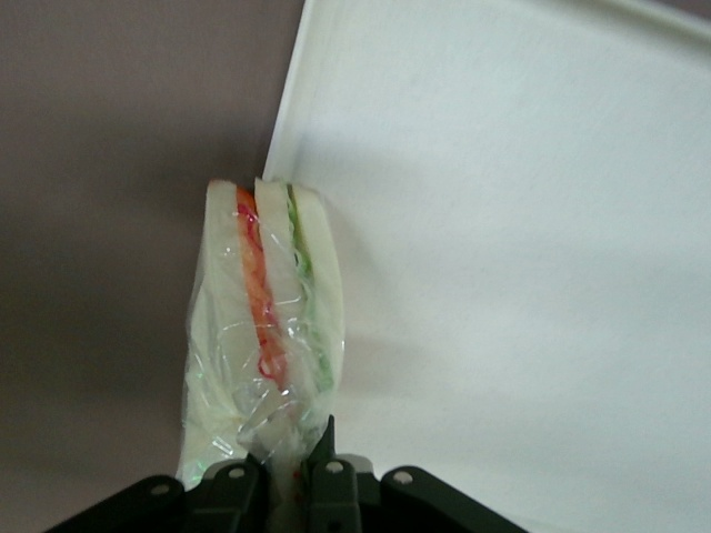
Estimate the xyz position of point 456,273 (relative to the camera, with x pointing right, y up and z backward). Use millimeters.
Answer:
(46, -1, -203)

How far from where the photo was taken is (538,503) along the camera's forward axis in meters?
0.247

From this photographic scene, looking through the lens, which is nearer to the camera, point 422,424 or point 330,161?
point 330,161

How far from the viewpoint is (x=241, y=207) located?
151 mm

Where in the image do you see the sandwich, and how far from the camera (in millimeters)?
(267, 333), 134 millimeters

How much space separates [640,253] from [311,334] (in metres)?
0.162

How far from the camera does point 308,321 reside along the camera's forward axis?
0.138m

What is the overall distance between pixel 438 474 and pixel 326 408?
14.2cm

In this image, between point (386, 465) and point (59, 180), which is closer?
point (59, 180)

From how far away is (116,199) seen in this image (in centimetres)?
19.5

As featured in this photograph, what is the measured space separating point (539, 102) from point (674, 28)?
0.188 ft

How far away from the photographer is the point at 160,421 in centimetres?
23.2

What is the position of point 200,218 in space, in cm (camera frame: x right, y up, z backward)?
(-7.2, 2.5, -19.7)

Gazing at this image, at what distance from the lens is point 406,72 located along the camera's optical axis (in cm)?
17.6

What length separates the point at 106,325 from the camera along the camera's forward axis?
0.705ft

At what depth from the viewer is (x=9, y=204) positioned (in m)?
0.196

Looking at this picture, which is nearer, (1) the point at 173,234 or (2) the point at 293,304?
(2) the point at 293,304

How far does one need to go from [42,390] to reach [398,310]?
0.193 meters
